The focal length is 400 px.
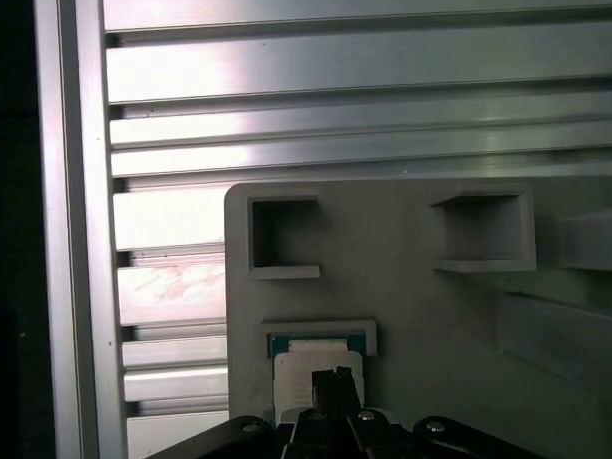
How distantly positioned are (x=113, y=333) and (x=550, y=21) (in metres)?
0.296

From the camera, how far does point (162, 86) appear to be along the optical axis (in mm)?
216

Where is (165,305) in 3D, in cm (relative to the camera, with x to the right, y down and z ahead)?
(-7.5, 4.1, 21.2)

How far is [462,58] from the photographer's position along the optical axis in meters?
0.219

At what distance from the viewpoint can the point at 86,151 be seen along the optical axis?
214mm

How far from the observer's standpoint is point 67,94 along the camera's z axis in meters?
0.215

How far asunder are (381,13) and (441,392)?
20.7 cm

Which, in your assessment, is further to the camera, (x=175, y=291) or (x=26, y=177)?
(x=26, y=177)

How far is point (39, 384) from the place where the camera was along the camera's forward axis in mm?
1026

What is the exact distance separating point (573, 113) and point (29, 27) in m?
1.295

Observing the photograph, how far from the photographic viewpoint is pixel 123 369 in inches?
8.29

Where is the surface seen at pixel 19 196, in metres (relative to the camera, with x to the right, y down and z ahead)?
(-0.761, -0.088, 1.049)

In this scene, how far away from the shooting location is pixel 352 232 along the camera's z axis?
208 millimetres

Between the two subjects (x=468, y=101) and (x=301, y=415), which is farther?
(x=468, y=101)

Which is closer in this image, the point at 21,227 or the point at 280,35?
the point at 280,35

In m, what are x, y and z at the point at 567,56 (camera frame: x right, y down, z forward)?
(0.147, -0.097, 0.220)

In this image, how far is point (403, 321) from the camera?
20.6cm

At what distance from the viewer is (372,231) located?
208mm

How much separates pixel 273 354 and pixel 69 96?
0.176m

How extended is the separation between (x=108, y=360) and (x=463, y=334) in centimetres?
18.8

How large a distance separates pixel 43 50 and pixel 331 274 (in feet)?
0.649

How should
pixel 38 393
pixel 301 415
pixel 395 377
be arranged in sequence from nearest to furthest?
pixel 301 415
pixel 395 377
pixel 38 393

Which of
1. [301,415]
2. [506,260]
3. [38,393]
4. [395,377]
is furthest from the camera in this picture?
[38,393]
